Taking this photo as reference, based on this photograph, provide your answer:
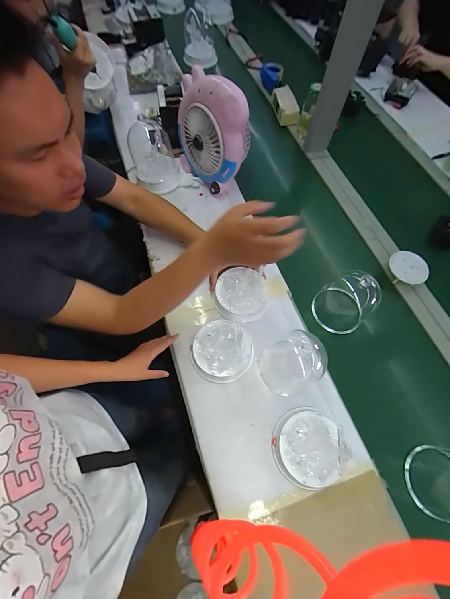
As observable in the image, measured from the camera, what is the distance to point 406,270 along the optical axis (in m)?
0.742

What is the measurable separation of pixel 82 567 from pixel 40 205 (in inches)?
20.27

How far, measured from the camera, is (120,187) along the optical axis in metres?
0.717

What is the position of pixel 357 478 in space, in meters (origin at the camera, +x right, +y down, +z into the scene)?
(0.278, 0.378, 0.574)

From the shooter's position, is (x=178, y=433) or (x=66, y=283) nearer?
(x=66, y=283)

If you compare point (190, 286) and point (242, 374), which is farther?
point (242, 374)

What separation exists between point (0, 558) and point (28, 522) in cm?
4.0

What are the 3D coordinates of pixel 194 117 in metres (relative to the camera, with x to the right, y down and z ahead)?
(-0.089, -0.530, 0.795)

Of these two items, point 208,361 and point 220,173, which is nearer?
point 208,361

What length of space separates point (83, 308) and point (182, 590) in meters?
0.874

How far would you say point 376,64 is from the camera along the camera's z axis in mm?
1060

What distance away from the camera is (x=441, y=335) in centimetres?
71.2

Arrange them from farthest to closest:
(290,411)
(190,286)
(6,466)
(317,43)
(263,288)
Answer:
(317,43), (263,288), (290,411), (190,286), (6,466)

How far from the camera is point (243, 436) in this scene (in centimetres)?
59.5

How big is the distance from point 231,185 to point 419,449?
2.840 ft

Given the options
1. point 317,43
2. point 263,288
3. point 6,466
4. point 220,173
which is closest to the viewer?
point 6,466

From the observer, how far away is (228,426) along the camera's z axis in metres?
0.607

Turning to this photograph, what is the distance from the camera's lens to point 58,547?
9.93 inches

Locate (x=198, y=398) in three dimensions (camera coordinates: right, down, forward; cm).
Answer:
(-6.3, 23.3, 63.9)

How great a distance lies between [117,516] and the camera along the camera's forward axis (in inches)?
16.08

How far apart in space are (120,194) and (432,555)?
81.2 centimetres

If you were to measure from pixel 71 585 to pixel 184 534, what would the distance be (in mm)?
670

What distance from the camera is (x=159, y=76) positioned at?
3.838 ft
